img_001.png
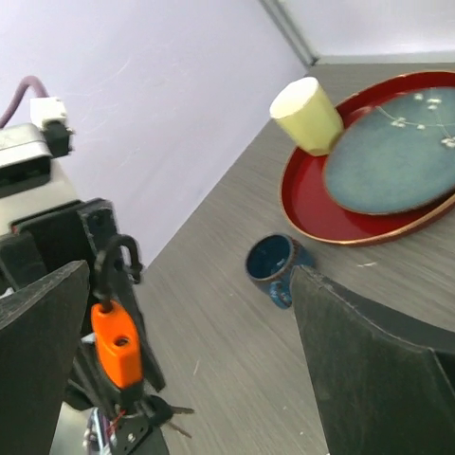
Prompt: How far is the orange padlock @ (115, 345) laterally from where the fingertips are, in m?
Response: left by 0.038m

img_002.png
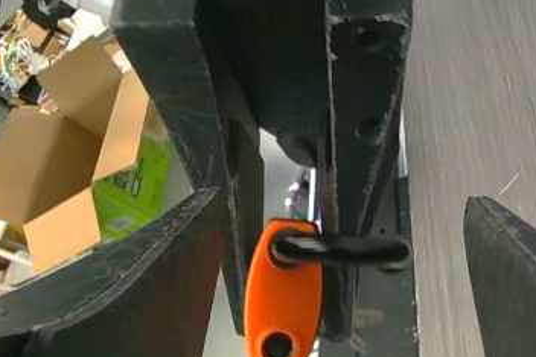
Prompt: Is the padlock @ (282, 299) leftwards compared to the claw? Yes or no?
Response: yes

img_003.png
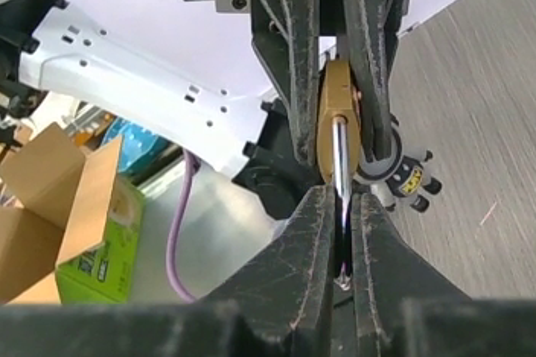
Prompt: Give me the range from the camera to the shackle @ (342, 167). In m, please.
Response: ~0.158m

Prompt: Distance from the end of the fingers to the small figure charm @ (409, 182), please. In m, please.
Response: ~0.080m

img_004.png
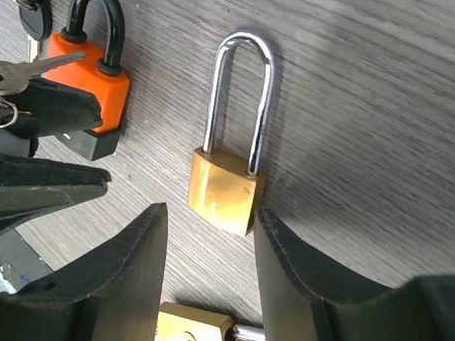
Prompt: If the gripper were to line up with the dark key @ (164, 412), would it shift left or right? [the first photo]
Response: left

